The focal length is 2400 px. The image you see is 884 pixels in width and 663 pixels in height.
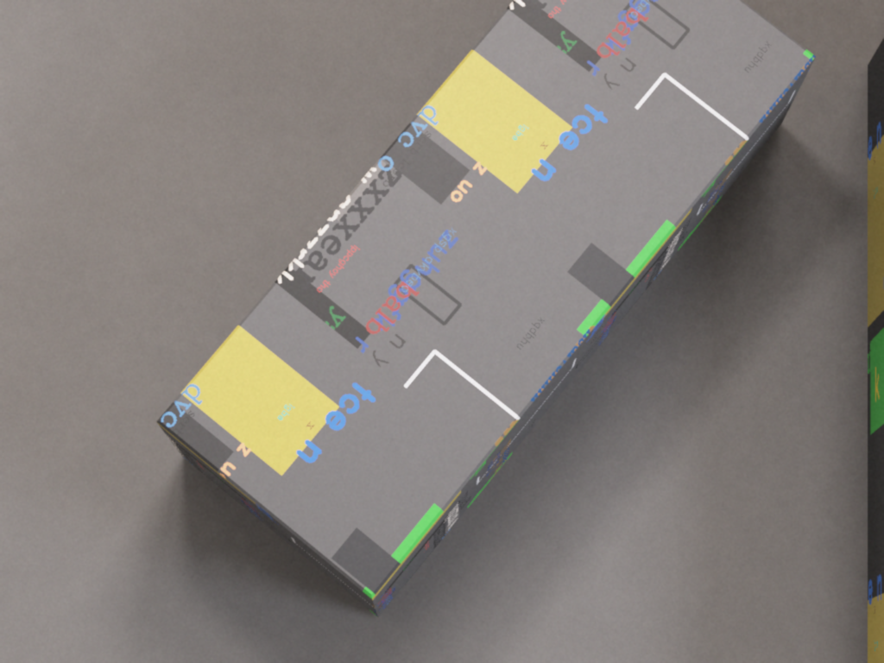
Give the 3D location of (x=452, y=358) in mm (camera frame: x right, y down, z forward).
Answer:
(3, 7, 647)

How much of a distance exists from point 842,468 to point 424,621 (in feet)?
0.43

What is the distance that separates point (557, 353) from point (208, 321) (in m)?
0.12

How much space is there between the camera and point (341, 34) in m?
0.74

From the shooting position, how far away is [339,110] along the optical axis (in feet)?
2.40

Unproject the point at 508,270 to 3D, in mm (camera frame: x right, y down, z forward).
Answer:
(18, -17, 652)

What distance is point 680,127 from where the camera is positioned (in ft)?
2.17

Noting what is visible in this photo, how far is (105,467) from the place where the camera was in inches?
28.00

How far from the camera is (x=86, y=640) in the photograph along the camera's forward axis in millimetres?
701

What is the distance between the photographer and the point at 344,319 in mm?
650

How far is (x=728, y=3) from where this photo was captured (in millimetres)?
667

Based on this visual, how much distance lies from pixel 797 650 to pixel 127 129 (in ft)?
0.83

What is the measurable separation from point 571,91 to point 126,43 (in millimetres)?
154

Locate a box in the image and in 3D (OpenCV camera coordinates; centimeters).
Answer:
(479, 272), at (1.0, -1.6, 65.2)

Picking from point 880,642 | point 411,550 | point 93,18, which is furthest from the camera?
point 93,18

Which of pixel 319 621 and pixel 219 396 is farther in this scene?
pixel 319 621

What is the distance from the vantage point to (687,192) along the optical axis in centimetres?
65.6
